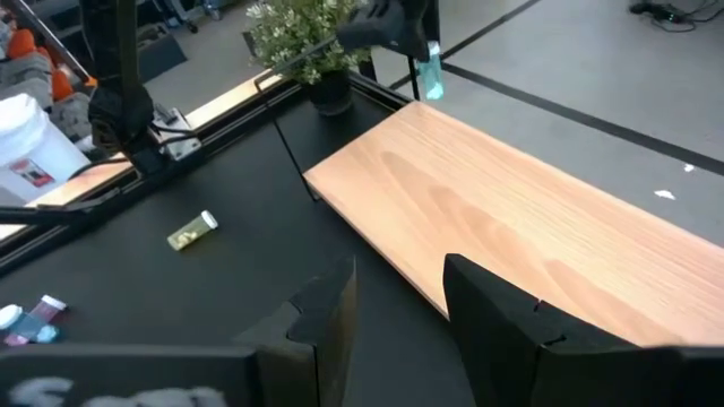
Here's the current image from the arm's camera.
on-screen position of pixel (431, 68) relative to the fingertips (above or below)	above
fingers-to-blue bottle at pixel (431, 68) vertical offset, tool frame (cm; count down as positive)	-6
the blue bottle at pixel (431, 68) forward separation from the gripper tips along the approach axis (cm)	34
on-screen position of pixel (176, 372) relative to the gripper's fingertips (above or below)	below
